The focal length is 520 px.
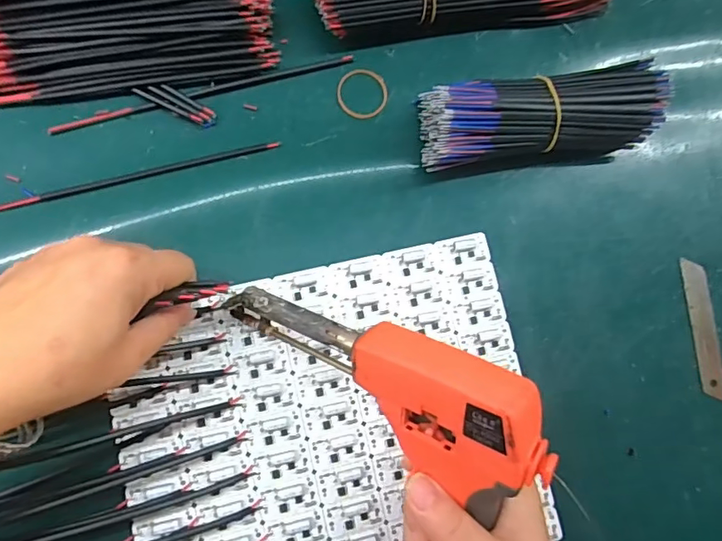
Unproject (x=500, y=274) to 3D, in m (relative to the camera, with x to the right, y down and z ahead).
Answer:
(0.091, 0.002, 0.339)

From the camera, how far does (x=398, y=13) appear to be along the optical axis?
0.33m

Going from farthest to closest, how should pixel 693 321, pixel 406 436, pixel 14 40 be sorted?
pixel 693 321 > pixel 14 40 > pixel 406 436

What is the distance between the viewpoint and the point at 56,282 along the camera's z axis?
222 mm

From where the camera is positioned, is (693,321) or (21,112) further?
(693,321)

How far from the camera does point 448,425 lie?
0.22 metres

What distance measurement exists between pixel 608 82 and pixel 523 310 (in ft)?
0.49

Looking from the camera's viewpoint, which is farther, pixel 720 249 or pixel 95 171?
pixel 720 249

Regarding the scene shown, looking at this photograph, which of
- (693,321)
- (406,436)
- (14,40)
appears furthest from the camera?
(693,321)

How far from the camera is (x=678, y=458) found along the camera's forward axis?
34.2 cm

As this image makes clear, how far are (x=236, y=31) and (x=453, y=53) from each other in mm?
143

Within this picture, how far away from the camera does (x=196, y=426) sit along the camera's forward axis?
30.4 centimetres

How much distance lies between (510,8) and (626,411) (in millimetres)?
276

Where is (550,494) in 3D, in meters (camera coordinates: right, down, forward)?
(0.118, 0.140, 0.325)

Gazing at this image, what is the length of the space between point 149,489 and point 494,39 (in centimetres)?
35.8

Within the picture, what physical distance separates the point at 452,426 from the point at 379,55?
0.810ft

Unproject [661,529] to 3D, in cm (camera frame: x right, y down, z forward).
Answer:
(19.1, 16.5, 33.2)

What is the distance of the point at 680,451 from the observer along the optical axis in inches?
13.51

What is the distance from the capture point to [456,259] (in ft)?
1.10

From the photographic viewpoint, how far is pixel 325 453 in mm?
311

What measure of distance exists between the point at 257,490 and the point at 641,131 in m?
0.32

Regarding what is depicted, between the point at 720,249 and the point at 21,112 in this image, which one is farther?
the point at 720,249

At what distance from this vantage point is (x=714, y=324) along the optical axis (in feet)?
1.15
